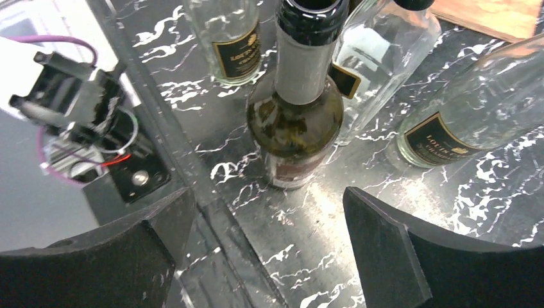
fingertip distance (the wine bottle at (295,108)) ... 5.4cm
